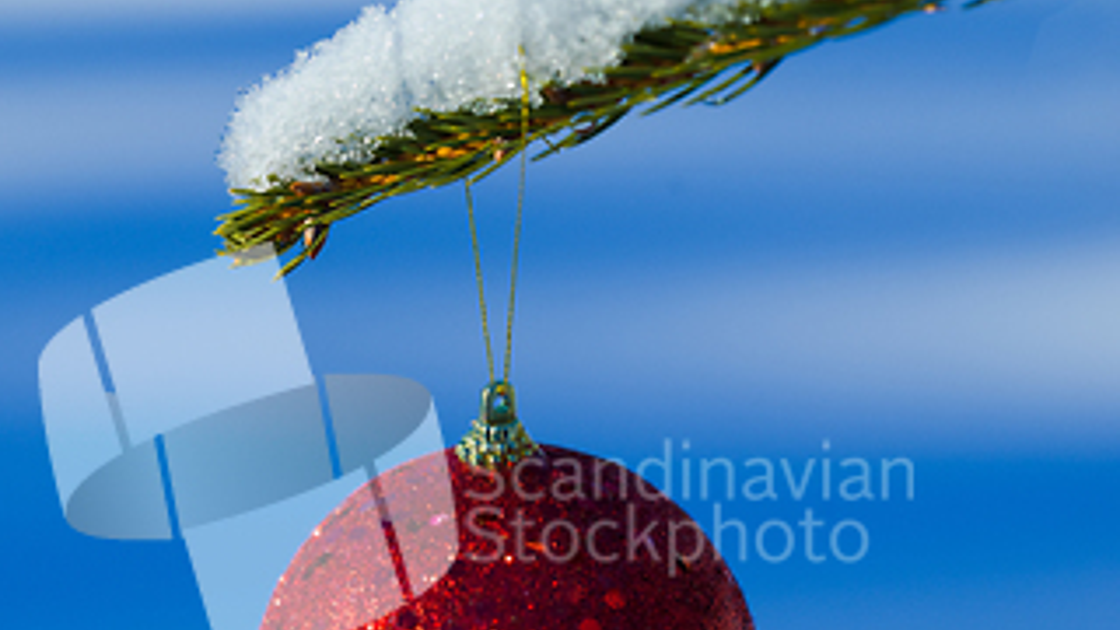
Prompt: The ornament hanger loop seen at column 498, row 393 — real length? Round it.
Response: 2 in

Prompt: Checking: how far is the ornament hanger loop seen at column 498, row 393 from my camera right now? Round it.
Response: 12 in

